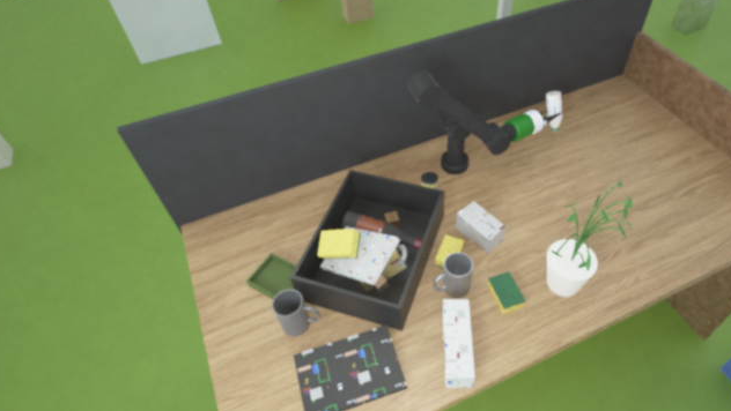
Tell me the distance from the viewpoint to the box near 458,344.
1.20 m
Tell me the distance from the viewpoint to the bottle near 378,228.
1.42 m
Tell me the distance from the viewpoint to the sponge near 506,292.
1.31 m
